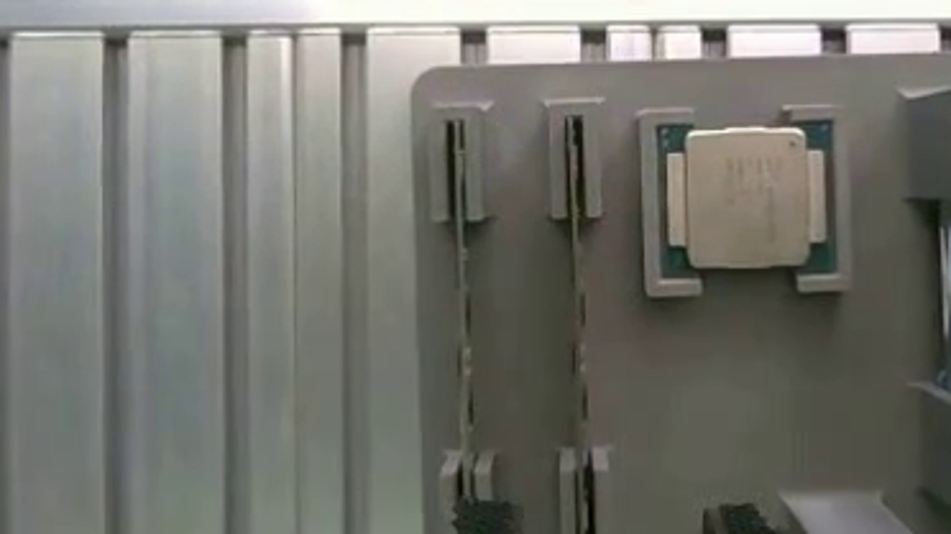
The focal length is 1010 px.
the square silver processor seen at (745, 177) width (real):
40 millimetres
